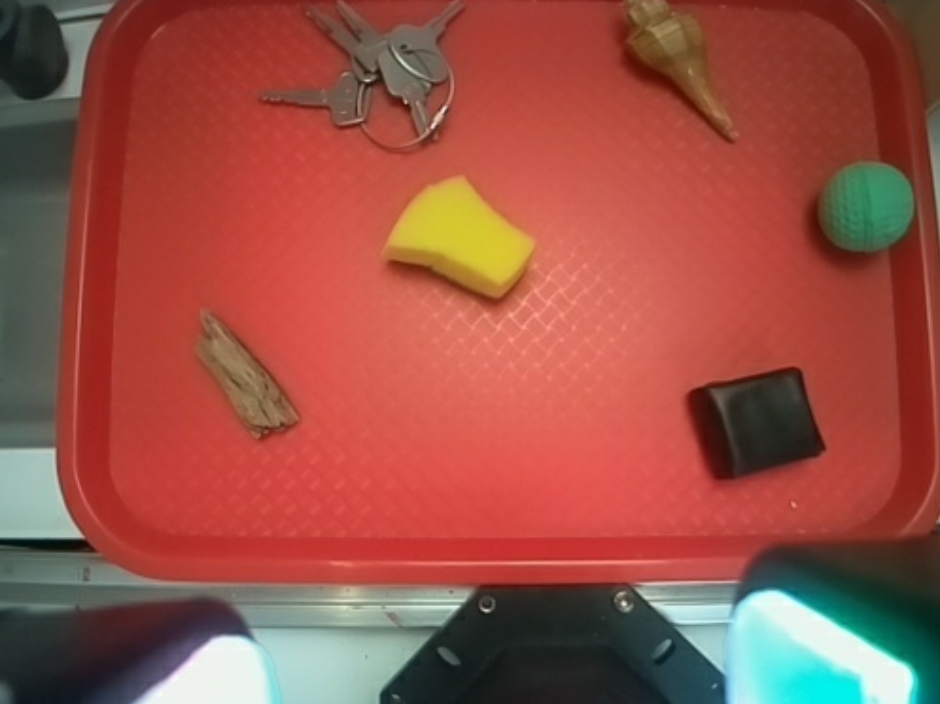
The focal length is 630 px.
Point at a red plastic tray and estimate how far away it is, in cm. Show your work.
Position in the image: (127, 525)
Edges: (67, 269), (939, 269)
Span in pixels = 939 - 67 = 872 px
True span ≈ 41.4 cm
Depth = focal length × true span / span in pixels = 630 × 41.4 / 872 = 29.9 cm
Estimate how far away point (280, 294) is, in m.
0.292
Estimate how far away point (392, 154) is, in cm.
29.7
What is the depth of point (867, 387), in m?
0.299
